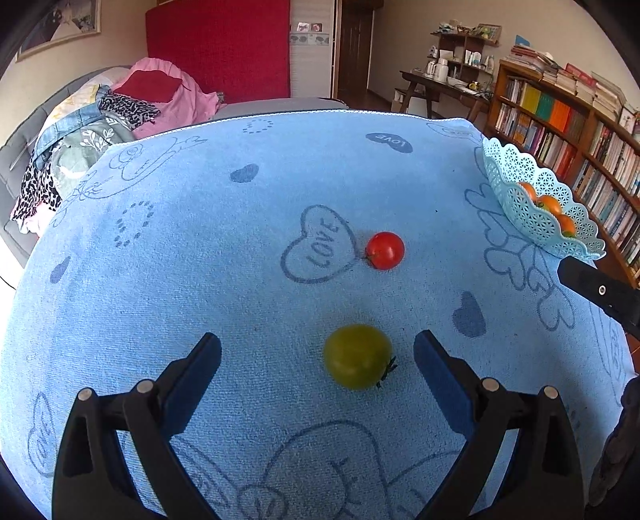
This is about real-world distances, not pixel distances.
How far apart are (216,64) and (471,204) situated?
310.4 centimetres

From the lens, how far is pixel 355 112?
41.7cm

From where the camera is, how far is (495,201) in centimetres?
24.1

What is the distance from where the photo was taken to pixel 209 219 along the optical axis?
0.199 m

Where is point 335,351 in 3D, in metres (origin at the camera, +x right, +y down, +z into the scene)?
(0.009, 0.042, 0.114)

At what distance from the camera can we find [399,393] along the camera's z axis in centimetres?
12.2

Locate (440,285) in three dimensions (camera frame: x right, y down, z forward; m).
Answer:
(0.092, 0.016, 0.168)

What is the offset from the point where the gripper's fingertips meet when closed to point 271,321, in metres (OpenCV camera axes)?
(-0.028, 0.000, 0.017)

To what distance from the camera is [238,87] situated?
2204 millimetres

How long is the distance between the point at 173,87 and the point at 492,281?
1941mm

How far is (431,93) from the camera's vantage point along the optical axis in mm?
2042

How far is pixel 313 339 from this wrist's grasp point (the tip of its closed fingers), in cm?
1.5

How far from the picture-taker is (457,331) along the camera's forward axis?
0.478 feet

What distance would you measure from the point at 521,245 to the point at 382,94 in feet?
15.290

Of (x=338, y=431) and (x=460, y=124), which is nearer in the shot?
(x=338, y=431)

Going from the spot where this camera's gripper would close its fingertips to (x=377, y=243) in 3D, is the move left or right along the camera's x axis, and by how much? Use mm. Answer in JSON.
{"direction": "right", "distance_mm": 41}

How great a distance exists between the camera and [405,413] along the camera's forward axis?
0.114m

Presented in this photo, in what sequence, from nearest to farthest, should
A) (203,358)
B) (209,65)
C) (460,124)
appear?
(203,358) < (460,124) < (209,65)

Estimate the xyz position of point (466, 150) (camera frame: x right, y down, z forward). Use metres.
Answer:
(0.248, -0.190, 0.323)

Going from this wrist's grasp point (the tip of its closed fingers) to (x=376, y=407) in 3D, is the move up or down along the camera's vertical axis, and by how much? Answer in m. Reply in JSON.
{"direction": "down", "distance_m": 0.044}

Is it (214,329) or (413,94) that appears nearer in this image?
(214,329)

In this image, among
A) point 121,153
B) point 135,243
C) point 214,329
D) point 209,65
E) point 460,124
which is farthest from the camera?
point 209,65

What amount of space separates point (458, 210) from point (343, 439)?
23.4 cm

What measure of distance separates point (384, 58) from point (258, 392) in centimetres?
496.7

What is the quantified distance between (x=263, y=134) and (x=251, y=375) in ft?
1.054

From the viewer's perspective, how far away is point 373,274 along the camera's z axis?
173 millimetres

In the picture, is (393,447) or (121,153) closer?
(393,447)
